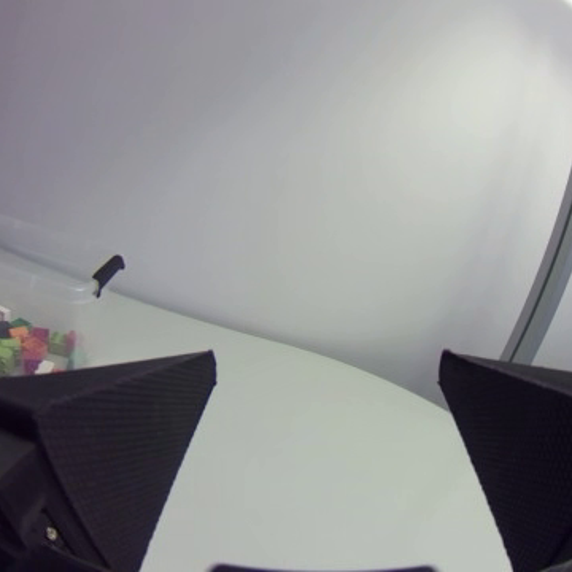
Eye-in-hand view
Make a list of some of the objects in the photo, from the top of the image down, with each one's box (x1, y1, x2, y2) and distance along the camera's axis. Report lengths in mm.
- colored cube: [48, 332, 68, 356], 329 mm
- colored cube: [22, 337, 48, 361], 323 mm

